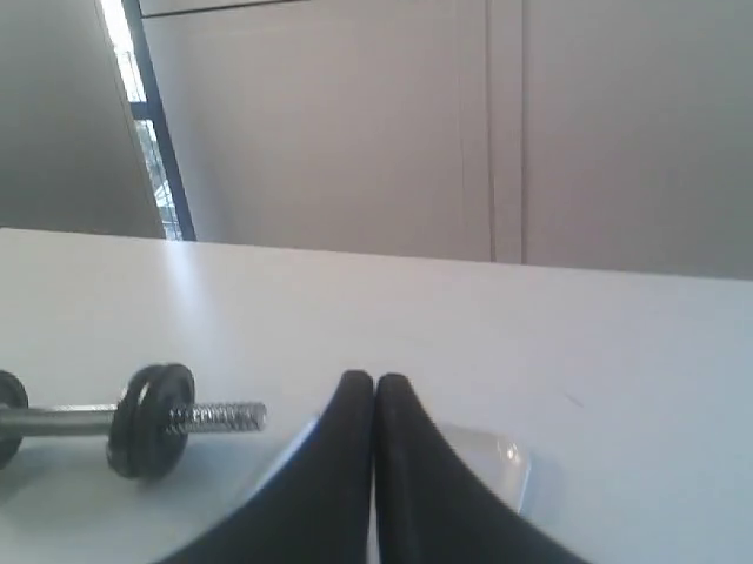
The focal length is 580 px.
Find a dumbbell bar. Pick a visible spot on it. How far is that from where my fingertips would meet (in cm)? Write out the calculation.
Where the fingertips would meet: pixel (372, 411), depth ≈ 12.0 cm
Dumbbell bar: pixel (150, 423), depth ≈ 45.2 cm
Ahead = object depth - fingertip depth = 45.2 - 12.0 = 33.2 cm
Right of the fingertips ≈ -17.4 cm
Down from the fingertips ≈ 9.6 cm
Straight-line distance = √(ahead² + right² + down²) = √(33.2² + (-17.4)² + 9.6²) = 38.7 cm
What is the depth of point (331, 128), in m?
1.23
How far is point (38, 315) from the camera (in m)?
0.82
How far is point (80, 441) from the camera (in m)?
0.55
